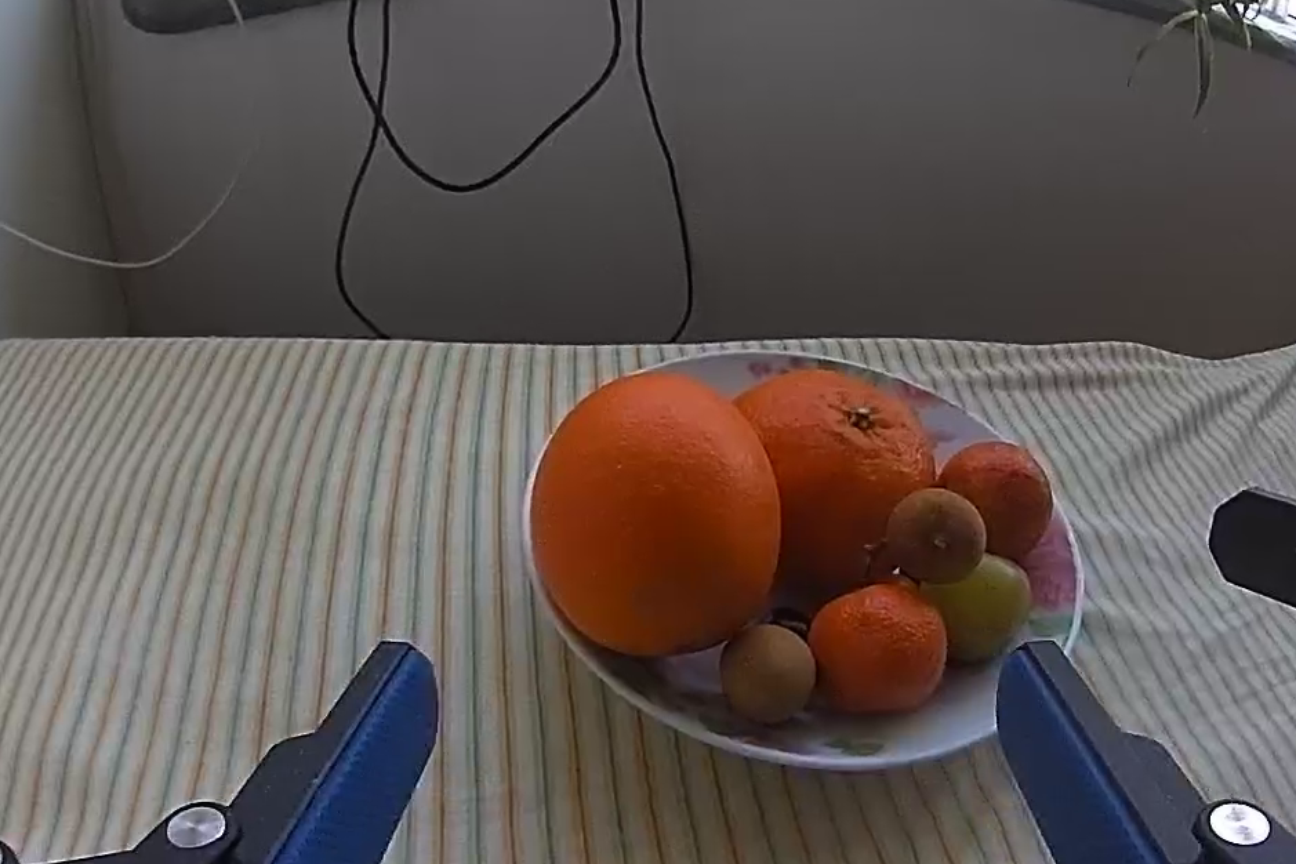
[INFO] width of the small round brown fruit at [769, 668] in scene: 0.023 m.
[INFO] direct distance the small round brown fruit at [769, 668]–the greenish fruit at [983, 613]: 0.067 m.
